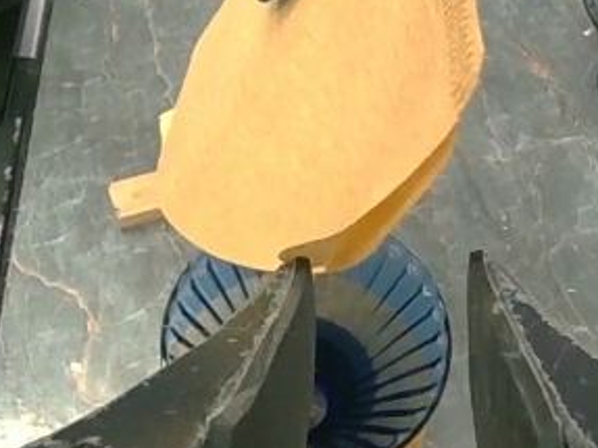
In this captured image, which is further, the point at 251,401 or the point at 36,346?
the point at 36,346

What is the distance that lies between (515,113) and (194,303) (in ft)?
1.148

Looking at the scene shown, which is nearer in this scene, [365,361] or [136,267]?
[365,361]

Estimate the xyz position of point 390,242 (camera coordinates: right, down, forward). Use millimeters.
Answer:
(34, 7, 323)

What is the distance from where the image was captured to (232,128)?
0.187m

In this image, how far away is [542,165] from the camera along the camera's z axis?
57.7cm

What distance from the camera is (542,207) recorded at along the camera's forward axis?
1.843 feet

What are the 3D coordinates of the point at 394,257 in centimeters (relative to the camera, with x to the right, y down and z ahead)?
(3.5, 1.2, 32.3)

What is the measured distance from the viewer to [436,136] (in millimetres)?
132

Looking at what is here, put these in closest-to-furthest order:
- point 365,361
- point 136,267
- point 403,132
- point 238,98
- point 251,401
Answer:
point 251,401 → point 403,132 → point 238,98 → point 365,361 → point 136,267

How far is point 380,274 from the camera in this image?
0.332 metres

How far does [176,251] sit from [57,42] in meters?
0.174

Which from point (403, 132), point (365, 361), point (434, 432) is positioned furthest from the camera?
point (434, 432)

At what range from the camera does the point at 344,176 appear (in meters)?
0.150

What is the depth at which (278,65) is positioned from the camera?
173 mm

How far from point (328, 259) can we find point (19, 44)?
493 mm

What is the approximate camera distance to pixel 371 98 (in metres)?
0.145

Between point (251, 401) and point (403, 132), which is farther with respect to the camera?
point (403, 132)

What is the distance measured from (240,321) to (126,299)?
414mm

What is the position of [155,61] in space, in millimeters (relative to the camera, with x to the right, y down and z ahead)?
(-92, -107, 601)

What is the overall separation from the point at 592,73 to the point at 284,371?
56.0cm

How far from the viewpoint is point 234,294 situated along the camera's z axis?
0.333 metres
